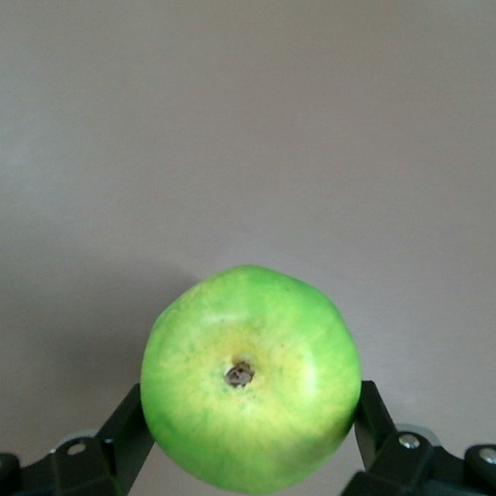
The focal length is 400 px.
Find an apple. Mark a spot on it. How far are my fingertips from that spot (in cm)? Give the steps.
Where the fingertips would meet: pixel (255, 395), depth ~ 16.4 cm
Apple: pixel (252, 374), depth ~ 12.3 cm
Forward = object depth - fingertip depth = 12.3 - 16.4 = -4.1 cm
Right of the fingertips ~ 0.2 cm
Down from the fingertips ~ -2.1 cm
Distance = sqrt(forward**2 + right**2 + down**2) = sqrt((-4.1)**2 + 0.2**2 + (-2.1)**2) = 4.6 cm
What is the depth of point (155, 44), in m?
0.299
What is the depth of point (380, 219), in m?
0.297
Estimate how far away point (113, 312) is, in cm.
25.8
